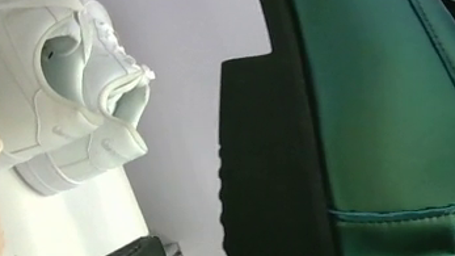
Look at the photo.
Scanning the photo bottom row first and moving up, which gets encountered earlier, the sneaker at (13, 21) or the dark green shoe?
the dark green shoe
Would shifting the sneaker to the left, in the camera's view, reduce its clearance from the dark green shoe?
no
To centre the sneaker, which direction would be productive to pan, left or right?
left
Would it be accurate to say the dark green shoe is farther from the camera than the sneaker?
no
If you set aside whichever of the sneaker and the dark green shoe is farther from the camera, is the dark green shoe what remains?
yes
